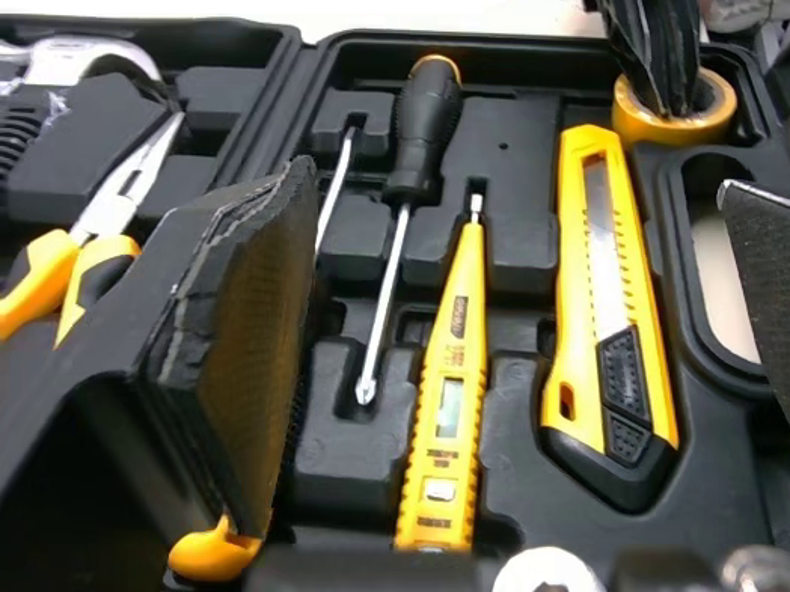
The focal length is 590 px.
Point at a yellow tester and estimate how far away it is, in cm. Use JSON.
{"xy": [437, 508], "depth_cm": 14.6}
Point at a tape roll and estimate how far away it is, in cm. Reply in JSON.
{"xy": [635, 124], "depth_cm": 23.0}
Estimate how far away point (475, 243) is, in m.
0.200
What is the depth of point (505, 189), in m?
0.215
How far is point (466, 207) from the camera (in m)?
0.212
